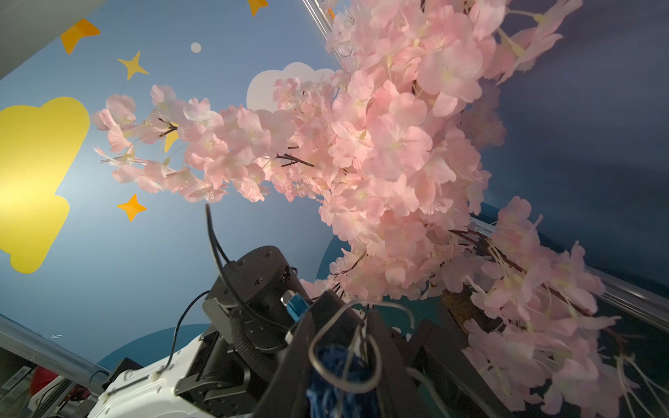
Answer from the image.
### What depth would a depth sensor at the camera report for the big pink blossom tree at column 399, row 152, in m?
0.150 metres.

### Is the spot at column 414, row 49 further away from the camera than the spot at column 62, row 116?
No.

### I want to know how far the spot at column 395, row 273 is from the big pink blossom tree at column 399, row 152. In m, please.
0.162 metres.

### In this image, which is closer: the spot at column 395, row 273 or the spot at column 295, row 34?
The spot at column 395, row 273.

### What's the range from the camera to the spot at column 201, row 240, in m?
0.660 metres.

